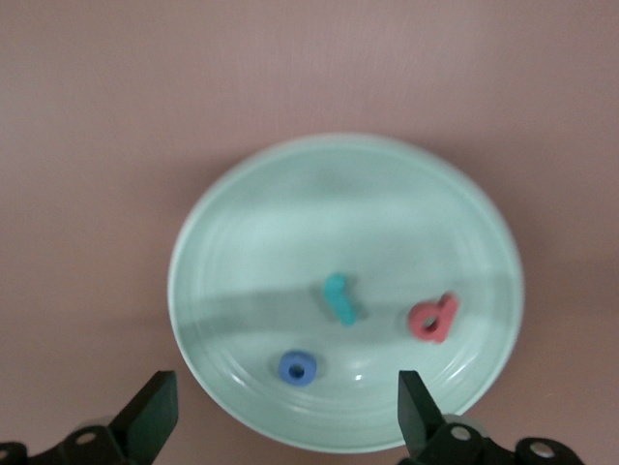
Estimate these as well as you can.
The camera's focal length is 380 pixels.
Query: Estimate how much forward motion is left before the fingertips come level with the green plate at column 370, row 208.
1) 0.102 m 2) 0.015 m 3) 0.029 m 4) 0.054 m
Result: 4) 0.054 m
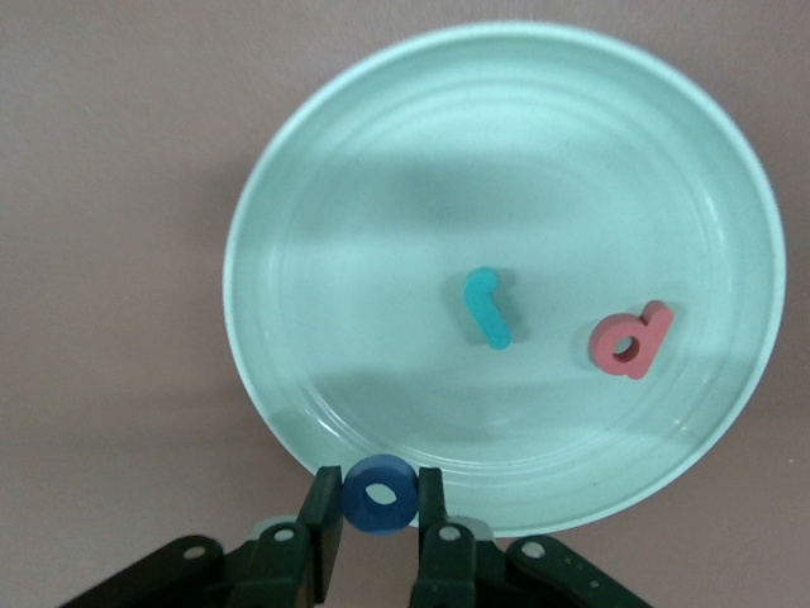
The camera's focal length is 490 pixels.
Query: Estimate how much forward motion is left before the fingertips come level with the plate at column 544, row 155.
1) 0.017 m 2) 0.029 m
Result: 1) 0.017 m
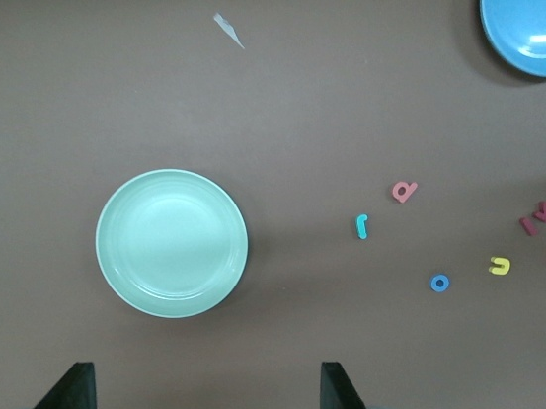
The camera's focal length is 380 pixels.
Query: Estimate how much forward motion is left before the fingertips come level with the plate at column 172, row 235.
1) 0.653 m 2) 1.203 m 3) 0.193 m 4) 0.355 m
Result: 4) 0.355 m
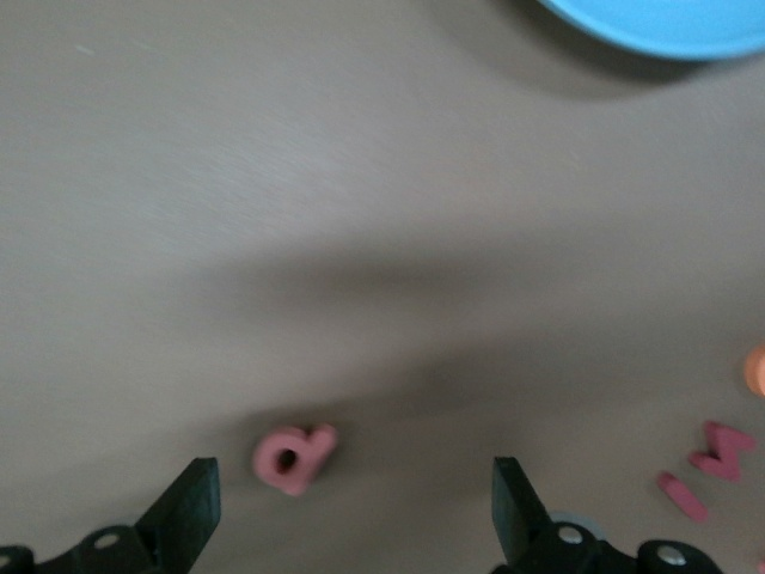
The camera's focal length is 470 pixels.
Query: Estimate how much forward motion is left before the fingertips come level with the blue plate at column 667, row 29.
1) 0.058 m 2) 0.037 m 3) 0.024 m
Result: 2) 0.037 m
